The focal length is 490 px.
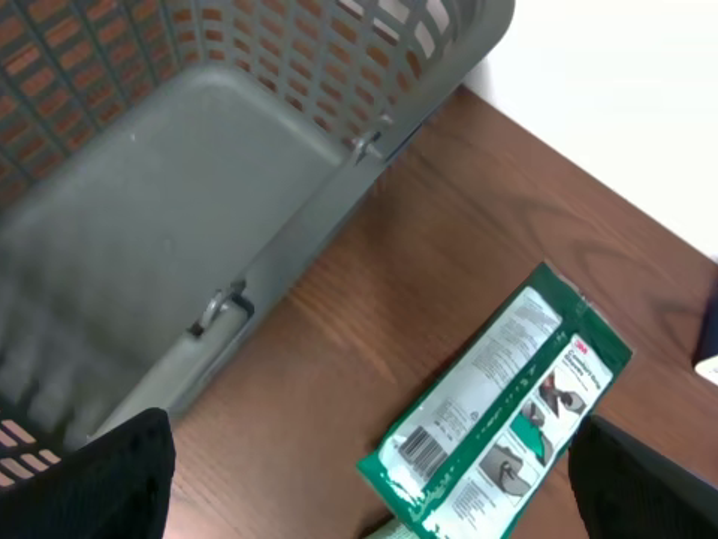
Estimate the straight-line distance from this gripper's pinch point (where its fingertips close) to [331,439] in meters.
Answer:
0.369

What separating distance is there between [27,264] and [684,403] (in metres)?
0.668

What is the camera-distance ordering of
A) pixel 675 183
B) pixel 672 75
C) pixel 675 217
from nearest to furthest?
1. pixel 672 75
2. pixel 675 183
3. pixel 675 217

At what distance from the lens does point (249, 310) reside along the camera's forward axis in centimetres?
19.6

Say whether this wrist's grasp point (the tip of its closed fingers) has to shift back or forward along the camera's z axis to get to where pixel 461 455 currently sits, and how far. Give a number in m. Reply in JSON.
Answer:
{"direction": "forward", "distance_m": 0.329}

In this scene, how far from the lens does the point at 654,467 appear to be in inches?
2.70

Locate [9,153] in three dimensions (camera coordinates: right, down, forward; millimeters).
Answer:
(-294, -98, 417)

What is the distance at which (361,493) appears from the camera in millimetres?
431

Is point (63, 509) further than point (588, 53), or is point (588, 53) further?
point (588, 53)

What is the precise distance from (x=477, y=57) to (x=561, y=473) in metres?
0.397

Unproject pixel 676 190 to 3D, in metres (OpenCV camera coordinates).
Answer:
(0.360, -0.089, 0.533)

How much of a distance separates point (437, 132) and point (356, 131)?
0.126 meters

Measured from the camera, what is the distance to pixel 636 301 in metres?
0.537

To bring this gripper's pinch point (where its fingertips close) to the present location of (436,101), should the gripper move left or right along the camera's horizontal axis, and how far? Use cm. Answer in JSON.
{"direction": "right", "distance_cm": 3.5}

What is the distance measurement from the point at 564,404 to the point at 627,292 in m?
0.163

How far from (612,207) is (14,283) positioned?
63.3 centimetres

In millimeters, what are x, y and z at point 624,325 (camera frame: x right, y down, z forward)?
(294, 62, 524)

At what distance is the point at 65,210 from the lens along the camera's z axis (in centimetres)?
46.5

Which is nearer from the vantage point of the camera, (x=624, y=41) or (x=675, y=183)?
(x=624, y=41)

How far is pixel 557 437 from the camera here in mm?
458

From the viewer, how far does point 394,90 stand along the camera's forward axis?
0.419 meters

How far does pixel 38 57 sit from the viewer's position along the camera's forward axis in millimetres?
382

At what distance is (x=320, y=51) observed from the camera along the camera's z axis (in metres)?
0.433

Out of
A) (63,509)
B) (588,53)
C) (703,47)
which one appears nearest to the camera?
(63,509)

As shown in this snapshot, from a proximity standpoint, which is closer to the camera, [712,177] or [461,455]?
[461,455]

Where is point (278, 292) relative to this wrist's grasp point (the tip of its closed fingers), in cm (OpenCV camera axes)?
(-3.6, -2.4, 11.0)

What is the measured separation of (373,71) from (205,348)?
327 millimetres
